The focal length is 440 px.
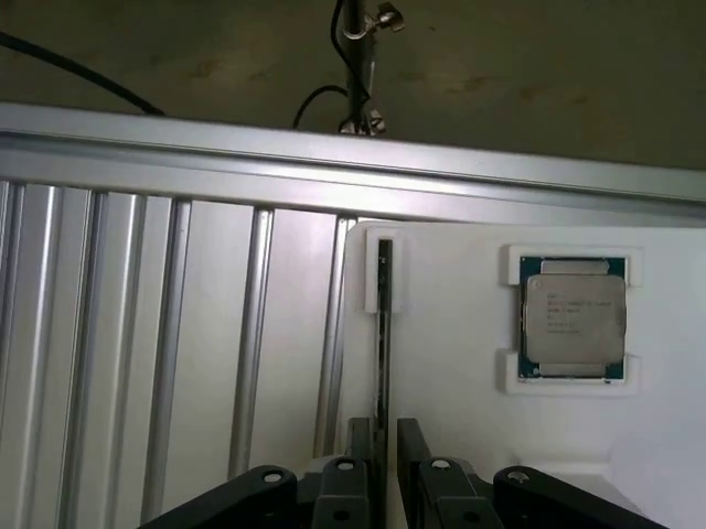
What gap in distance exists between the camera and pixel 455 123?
106.3cm

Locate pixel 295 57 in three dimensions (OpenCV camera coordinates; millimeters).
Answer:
(-142, -527, 1073)

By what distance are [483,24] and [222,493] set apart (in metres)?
1.238

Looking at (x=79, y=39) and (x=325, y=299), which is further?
(x=79, y=39)

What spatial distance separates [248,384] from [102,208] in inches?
4.30

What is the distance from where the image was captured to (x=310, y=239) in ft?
0.670

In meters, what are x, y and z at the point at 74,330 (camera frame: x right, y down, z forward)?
(-0.132, 0.029, 0.204)

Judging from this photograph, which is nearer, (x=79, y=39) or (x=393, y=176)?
(x=393, y=176)

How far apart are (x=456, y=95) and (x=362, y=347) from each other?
1.020m

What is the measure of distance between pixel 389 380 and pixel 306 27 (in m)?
1.107

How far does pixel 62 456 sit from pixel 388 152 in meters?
0.210

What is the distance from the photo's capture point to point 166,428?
0.206 meters

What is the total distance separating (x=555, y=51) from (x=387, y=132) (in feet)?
1.544

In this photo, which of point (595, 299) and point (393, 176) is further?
point (393, 176)

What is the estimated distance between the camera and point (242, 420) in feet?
0.673

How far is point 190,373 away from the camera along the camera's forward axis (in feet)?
0.669

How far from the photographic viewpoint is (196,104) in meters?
1.067

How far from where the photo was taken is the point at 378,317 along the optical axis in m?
0.183

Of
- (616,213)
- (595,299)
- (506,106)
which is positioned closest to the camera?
(595,299)

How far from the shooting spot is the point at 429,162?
20.4 cm

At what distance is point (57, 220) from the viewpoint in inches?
8.06

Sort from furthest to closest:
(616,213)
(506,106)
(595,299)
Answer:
(506,106) → (616,213) → (595,299)

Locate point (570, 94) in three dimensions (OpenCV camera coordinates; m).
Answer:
(0.543, -0.436, 1.067)
